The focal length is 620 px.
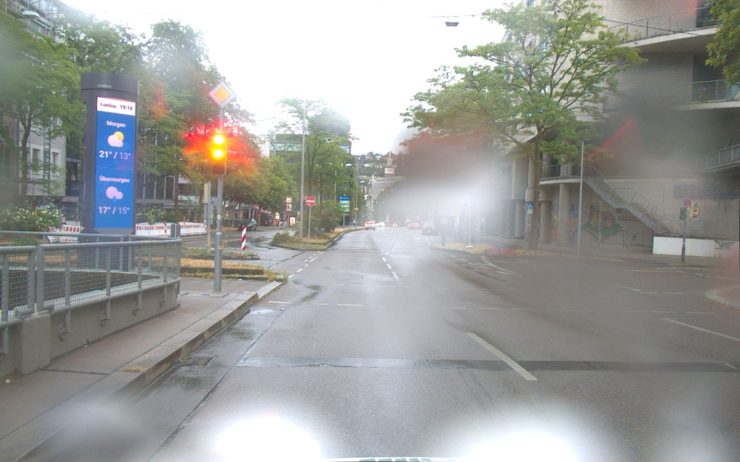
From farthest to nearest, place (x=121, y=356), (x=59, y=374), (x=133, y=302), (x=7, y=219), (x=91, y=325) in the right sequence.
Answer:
(x=7, y=219) → (x=133, y=302) → (x=91, y=325) → (x=121, y=356) → (x=59, y=374)

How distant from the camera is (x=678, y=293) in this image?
52.7ft

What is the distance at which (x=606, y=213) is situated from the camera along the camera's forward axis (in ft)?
144

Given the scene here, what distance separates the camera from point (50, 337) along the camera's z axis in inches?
234

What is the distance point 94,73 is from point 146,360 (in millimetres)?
12009

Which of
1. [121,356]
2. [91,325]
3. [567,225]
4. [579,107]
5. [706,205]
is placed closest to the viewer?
[121,356]

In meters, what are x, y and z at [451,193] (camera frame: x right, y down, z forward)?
(5.07, -2.14, 41.85)

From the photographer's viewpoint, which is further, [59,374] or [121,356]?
[121,356]

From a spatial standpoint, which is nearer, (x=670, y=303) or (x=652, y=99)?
(x=670, y=303)

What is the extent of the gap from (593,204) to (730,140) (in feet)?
31.0

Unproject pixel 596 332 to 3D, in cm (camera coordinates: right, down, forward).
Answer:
(343, 156, 967)

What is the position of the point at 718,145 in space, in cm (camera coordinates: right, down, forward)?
(2328, -530, 4224)

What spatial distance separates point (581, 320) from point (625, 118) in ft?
116

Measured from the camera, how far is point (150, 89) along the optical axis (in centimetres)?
5194

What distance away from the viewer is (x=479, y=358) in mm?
7631

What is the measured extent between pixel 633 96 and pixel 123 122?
117 feet

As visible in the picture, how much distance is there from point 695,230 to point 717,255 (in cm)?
313

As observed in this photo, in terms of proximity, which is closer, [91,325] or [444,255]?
[91,325]

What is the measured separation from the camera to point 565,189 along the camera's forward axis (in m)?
46.2

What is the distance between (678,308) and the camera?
42.4ft

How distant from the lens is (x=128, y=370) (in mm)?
5966

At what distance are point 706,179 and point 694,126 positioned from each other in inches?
313

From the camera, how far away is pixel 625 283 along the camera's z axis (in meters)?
19.0
